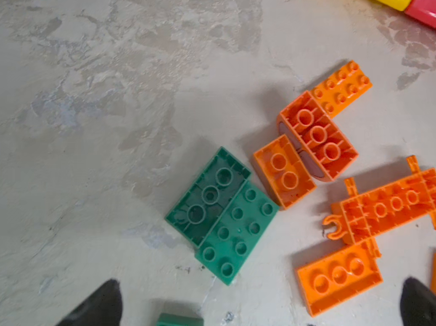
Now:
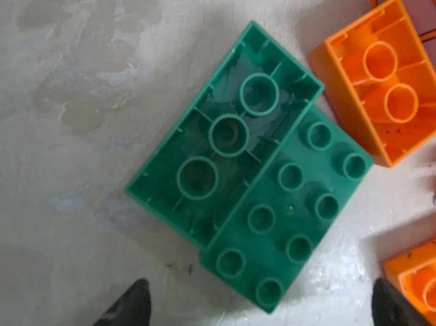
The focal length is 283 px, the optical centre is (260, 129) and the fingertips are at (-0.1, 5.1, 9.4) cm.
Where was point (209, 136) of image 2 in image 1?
[201, 195]
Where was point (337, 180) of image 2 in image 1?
[260, 215]
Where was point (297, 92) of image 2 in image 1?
[242, 176]
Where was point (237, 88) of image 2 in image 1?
[215, 174]
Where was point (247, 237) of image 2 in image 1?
[217, 241]
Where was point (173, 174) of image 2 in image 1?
[185, 212]
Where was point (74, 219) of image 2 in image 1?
[133, 240]
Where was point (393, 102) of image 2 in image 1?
[286, 180]
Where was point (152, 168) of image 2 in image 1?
[176, 209]
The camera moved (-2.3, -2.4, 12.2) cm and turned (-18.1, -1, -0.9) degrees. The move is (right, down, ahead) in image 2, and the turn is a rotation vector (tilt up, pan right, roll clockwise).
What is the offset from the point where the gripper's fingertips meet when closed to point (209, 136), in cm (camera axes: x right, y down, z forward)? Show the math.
Match in image 1: (201, 195)
Lens distortion: small, but non-square pixels can throw off triangulation
Depth: about 9.0 cm
Right of the camera = (x - centre x) * depth / focal length = (209 - 260) * 9.0 / 283 = -1.6 cm
Down from the camera = (y - centre y) * depth / focal length = (136 - 129) * 9.0 / 283 = 0.2 cm
Offset = (right, down, depth) - fingertips = (-1.6, 0.2, 9.0) - (-0.1, 5.1, 9.4) = (-1.5, -4.9, -0.4) cm
Between the fingers? no
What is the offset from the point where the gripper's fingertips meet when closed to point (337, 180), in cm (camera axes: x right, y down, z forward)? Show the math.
Match in image 1: (260, 215)
Lens distortion: small
Without the rotation = (260, 215) rotated by (18.1, 1, 0.9) degrees = (264, 123)
Disparity in x = 264 - 337 = -73 px
Pixels from centre = 264 - 260 = 4 px
Depth = (focal length * move right - pixels from centre * move ahead) / disparity = (283 * (-2.3) - 4 * 12.2) / (-73) = (-650.9 - 48.8) / (-73) = -699.7 / (-73) = 9.6 cm
Right of the camera = (x - centre x) * depth / focal length = (337 - 260) * 9.6 / 283 = 2.6 cm
Down from the camera = (y - centre y) * depth / focal length = (180 - 129) * 9.6 / 283 = 1.7 cm
Offset = (right, down, depth) - fingertips = (2.6, 1.7, 9.6) - (-0.1, 5.1, 9.4) = (2.7, -3.4, 0.2) cm
Between the fingers? no
